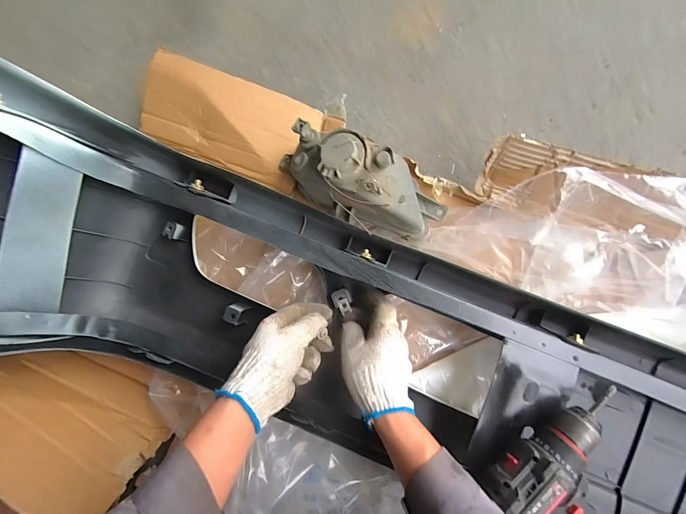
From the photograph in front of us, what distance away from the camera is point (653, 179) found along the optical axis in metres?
0.32

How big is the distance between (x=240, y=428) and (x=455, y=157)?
0.49m

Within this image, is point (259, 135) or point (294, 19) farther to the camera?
point (294, 19)

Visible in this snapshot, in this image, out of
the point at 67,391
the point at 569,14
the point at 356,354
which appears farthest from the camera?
the point at 569,14

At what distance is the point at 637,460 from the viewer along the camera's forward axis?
0.42 meters

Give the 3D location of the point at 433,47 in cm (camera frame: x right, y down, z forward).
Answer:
(16.3, -37.6, 57.9)

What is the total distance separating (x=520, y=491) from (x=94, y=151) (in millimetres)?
569

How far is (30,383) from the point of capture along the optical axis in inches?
15.36

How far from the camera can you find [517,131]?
541 mm

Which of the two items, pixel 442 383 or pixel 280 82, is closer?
pixel 442 383

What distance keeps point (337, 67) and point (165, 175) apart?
1.159 ft

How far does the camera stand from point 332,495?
38.3 centimetres

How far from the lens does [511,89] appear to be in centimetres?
55.3

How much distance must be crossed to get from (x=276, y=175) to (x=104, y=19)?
46.5cm

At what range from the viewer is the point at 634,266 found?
42.7 centimetres

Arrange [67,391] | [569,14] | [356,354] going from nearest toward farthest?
[356,354]
[67,391]
[569,14]

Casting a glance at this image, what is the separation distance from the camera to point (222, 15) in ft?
1.99

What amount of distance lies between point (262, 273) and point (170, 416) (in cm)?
22.0

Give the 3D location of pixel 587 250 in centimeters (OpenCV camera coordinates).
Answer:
(31.8, -0.9, 42.0)

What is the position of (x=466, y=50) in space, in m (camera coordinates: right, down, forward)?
(0.220, -0.366, 0.572)

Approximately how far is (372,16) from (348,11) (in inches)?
1.78

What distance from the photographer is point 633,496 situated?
1.344 ft
